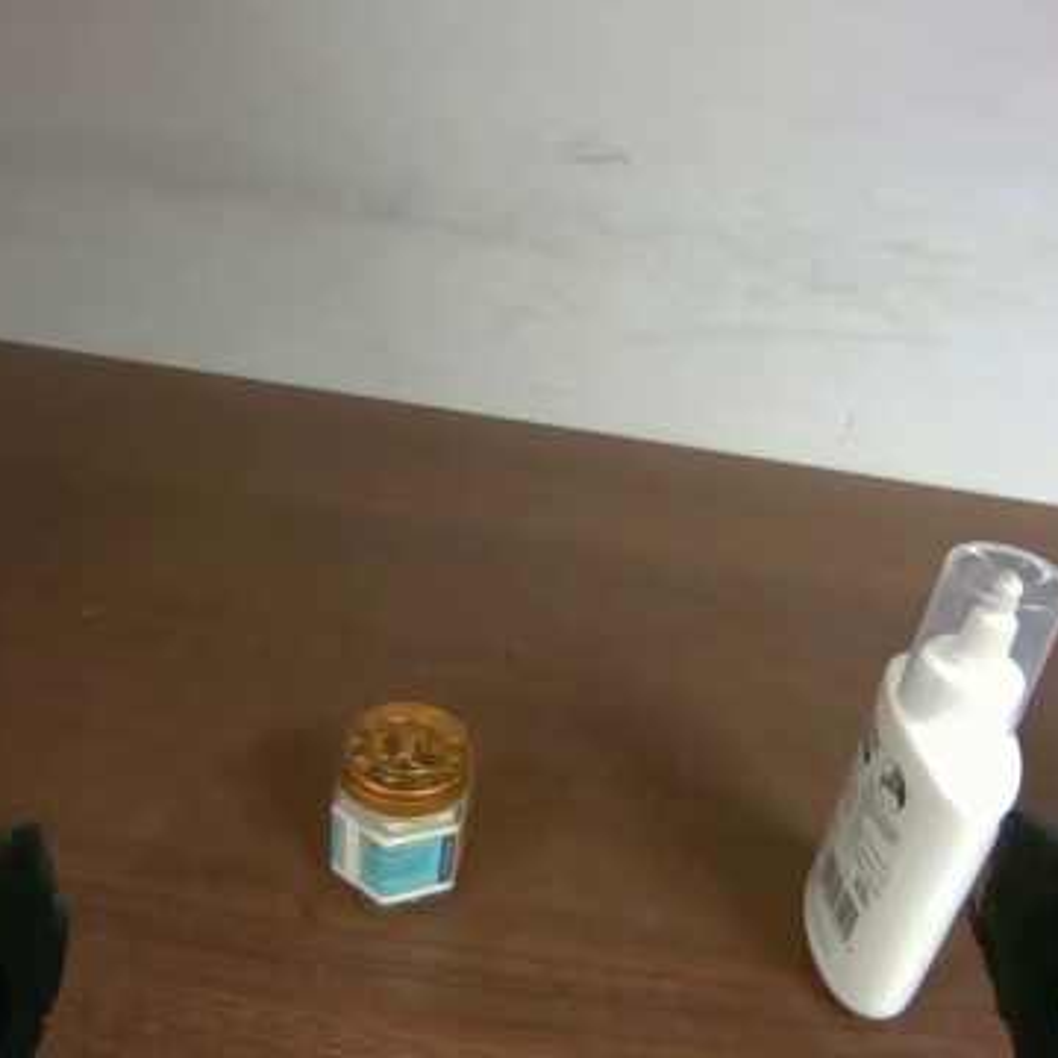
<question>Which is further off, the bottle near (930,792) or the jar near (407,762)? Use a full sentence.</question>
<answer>Ranking the bottle near (930,792) and the jar near (407,762) by depth, the farther comes out as the jar.</answer>
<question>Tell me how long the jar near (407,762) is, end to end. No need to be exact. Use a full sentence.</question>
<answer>At full length, the jar near (407,762) measures close to 6 centimetres.</answer>
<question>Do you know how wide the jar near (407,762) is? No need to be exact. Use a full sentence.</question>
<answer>The real-world width of the jar near (407,762) is close to 4 centimetres.</answer>
